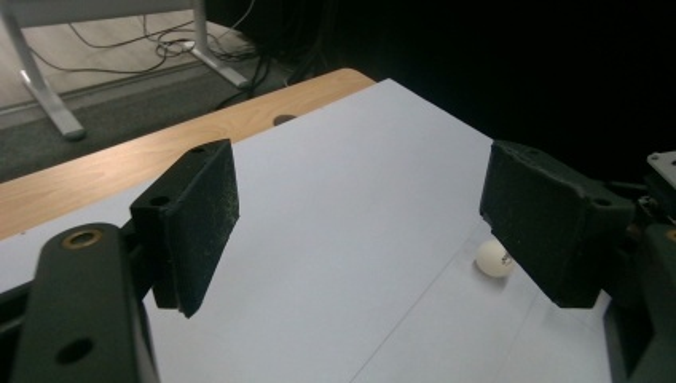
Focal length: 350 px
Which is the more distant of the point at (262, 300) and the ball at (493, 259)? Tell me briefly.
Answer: Probably the ball at (493, 259).
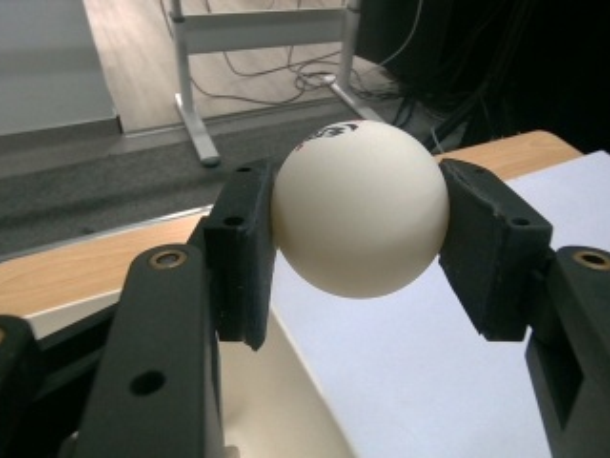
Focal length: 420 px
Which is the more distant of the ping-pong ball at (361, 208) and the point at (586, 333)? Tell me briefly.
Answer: Probably the ping-pong ball at (361, 208).
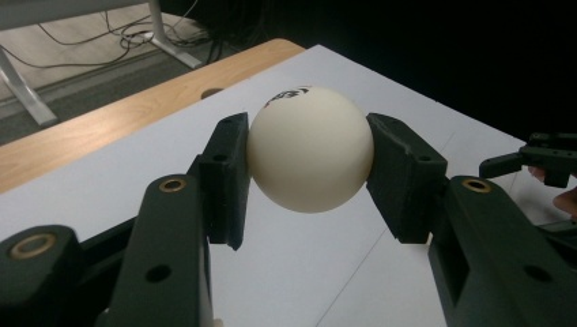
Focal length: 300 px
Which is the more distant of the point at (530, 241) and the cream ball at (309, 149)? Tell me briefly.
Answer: Probably the cream ball at (309, 149).
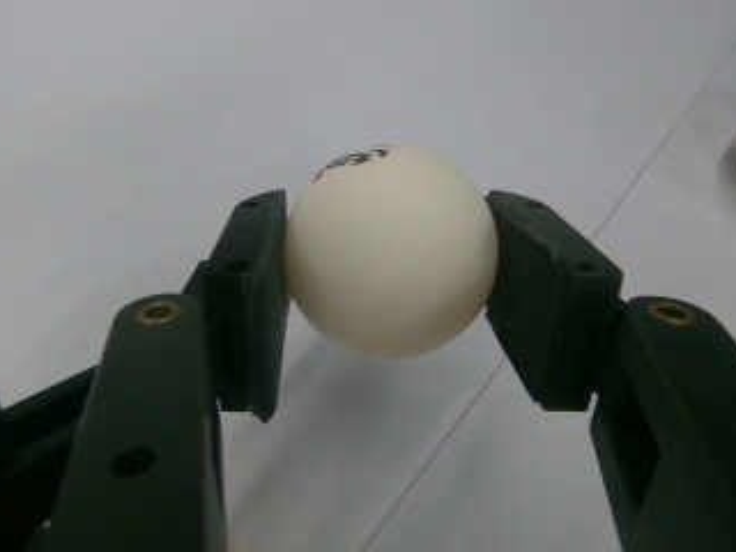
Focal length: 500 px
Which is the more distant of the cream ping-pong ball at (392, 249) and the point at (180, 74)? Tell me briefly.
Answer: Probably the point at (180, 74).
